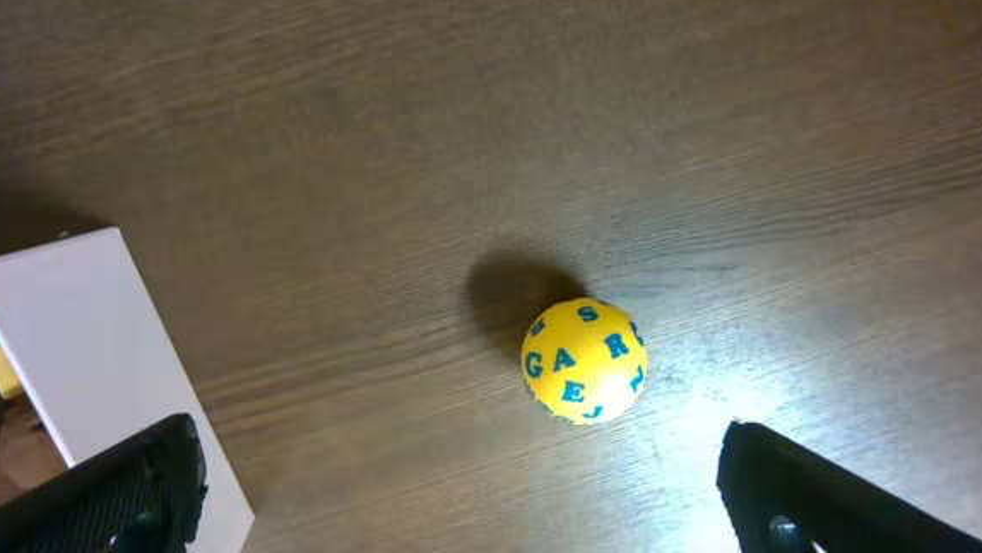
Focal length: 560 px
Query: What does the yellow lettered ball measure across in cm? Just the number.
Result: 6.1
